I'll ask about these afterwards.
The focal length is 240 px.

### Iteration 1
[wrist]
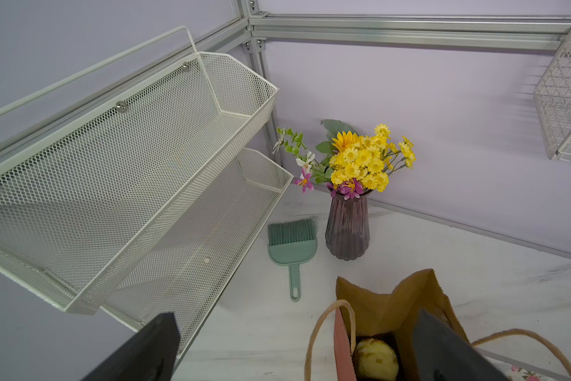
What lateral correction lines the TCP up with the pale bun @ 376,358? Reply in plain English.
Roughly 10.7 cm right.

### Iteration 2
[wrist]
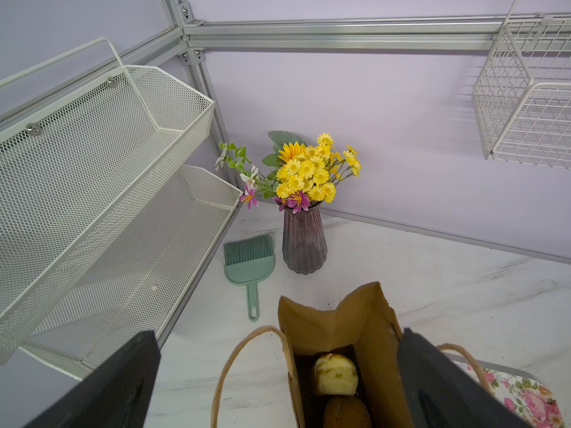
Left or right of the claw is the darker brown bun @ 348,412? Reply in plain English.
It's right for the darker brown bun @ 348,412.
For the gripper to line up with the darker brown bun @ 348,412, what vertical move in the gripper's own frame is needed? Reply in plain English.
Around 30.3 cm down, I think.
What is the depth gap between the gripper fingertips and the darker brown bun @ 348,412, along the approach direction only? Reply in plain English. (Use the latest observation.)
The darker brown bun @ 348,412: 11.9 cm.
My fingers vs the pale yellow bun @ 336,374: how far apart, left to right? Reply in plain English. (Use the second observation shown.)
That's 7.2 cm right.
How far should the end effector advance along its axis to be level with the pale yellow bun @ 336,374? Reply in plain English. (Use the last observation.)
The pale yellow bun @ 336,374 is 14.9 cm ahead.
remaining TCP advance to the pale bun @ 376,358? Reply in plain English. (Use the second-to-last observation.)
Around 14.9 cm to go.
